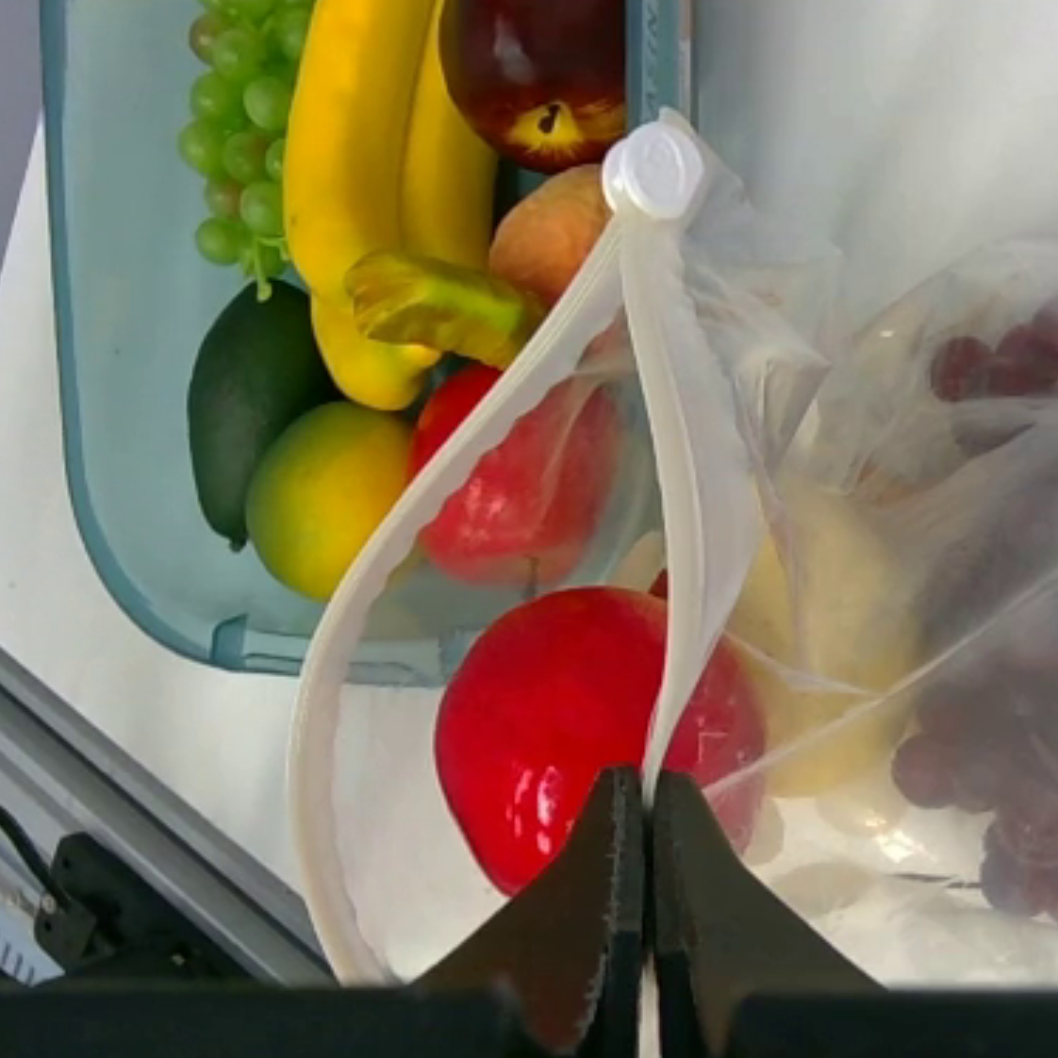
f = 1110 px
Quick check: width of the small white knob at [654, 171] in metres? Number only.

0.017

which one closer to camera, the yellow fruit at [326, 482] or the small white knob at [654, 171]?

small white knob

